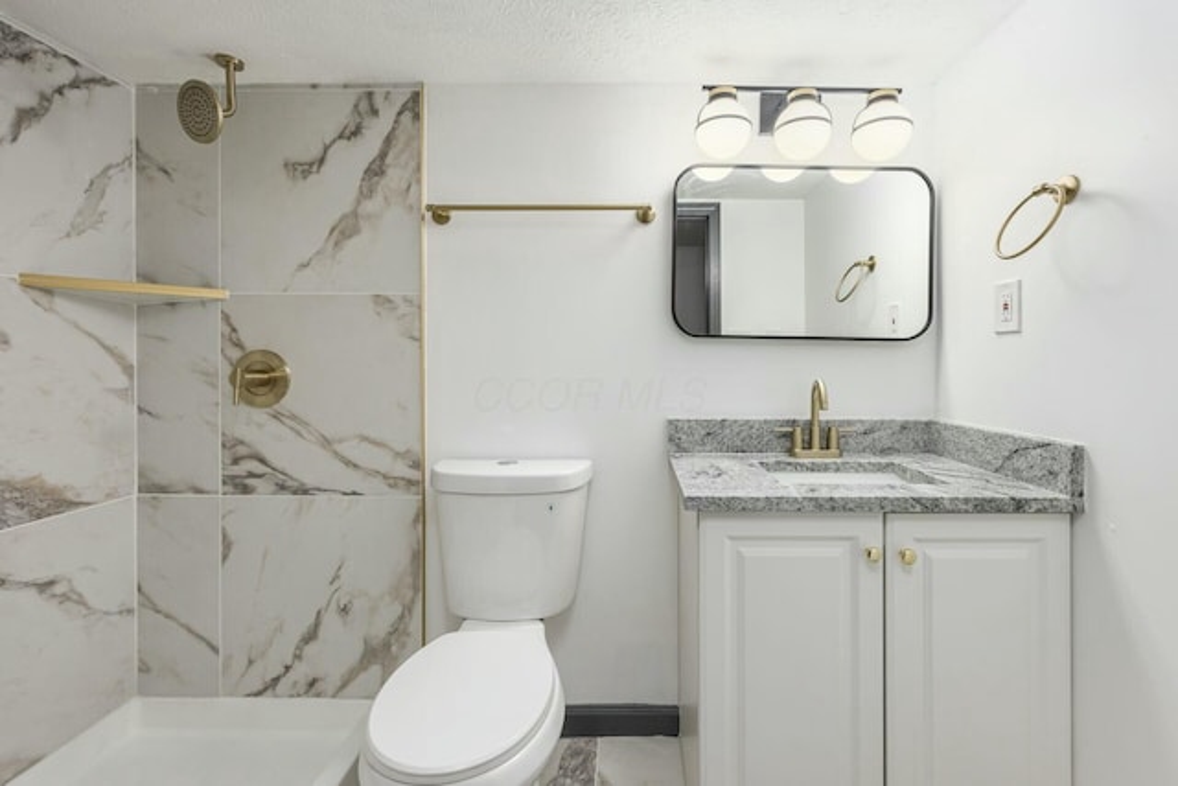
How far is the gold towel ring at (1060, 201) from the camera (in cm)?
113.5
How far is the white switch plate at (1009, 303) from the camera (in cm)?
133.5
